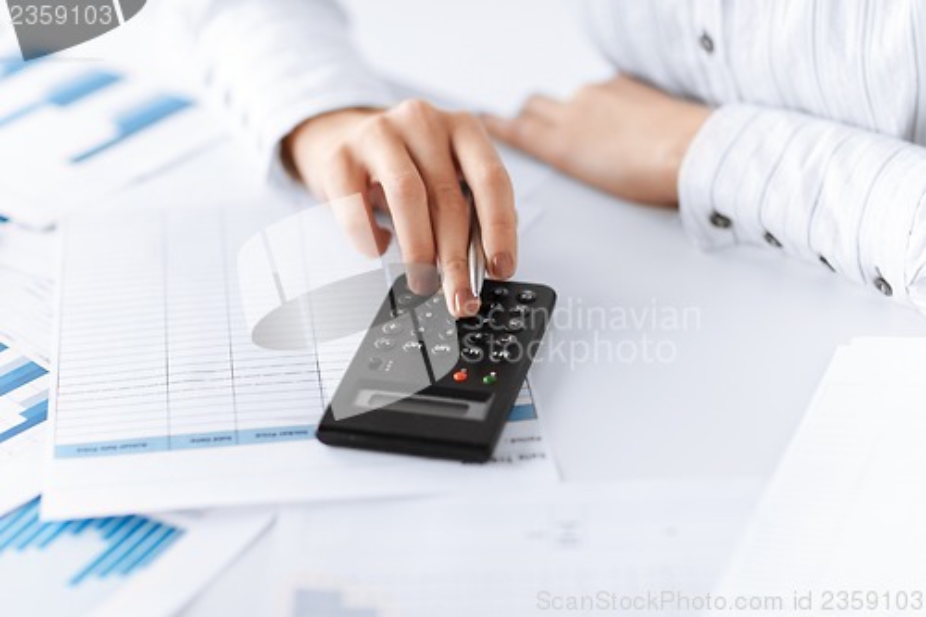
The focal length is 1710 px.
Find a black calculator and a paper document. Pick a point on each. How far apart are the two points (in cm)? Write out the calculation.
Black calculator: pixel (439, 373), depth ~ 74.9 cm
Paper document: pixel (206, 382), depth ~ 77.1 cm
Difference across the image ~ 10.6 cm
Depth difference = 77.1 - 74.9 = 2.2 cm
Distance = sqrt(difference across the image**2 + depth difference**2) = sqrt(10.6**2 + 2.2**2) = 10.8 cm
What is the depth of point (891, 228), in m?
0.81
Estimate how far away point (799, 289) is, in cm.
83.3
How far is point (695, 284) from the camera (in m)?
0.84
